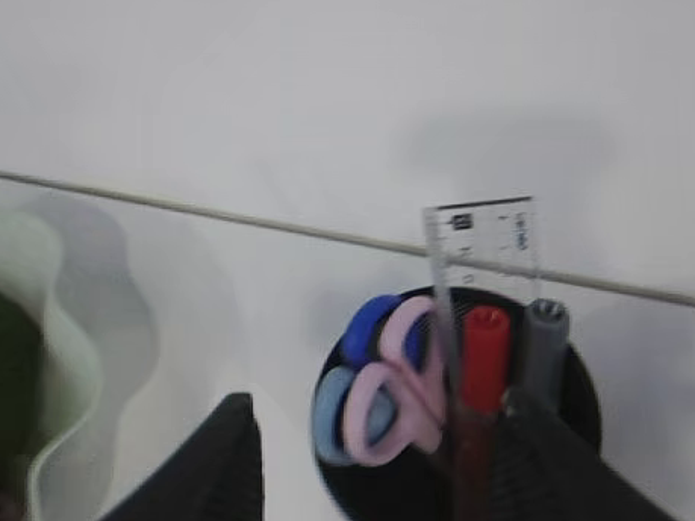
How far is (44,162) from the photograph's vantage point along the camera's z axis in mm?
422

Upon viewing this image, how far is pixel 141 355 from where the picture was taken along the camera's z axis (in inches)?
14.12

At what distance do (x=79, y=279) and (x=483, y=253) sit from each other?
0.829ft

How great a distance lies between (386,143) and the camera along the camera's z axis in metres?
0.381

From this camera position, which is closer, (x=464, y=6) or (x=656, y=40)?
(x=656, y=40)

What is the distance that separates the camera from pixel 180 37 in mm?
443

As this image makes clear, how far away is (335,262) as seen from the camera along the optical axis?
14.09 inches

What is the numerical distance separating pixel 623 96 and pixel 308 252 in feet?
0.571

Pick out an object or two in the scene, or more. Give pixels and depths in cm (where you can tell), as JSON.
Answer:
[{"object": "red stick", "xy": [483, 347], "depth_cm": 20.5}, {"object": "clear ruler", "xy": [479, 246]}]

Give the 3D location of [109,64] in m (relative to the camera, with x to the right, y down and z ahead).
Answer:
(-0.139, -0.115, 0.446)

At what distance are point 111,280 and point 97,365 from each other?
0.279 ft

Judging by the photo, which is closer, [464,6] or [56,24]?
[464,6]

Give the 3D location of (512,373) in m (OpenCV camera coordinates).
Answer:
(0.048, 0.033, 0.214)

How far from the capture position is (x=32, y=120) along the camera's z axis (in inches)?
17.26

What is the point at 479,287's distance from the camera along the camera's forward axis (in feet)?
0.680

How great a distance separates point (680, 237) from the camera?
327 millimetres

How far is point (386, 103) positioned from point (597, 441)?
0.777 feet

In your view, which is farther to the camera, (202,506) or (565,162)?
(565,162)
